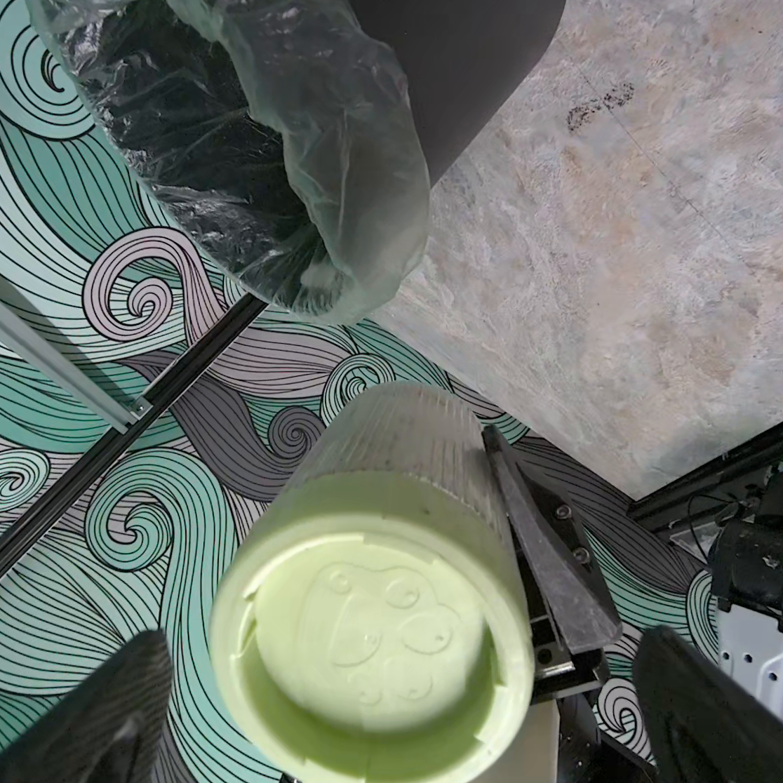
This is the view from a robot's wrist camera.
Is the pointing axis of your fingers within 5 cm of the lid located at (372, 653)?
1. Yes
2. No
1

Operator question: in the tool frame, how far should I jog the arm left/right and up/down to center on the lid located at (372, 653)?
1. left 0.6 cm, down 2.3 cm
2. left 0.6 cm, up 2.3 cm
1

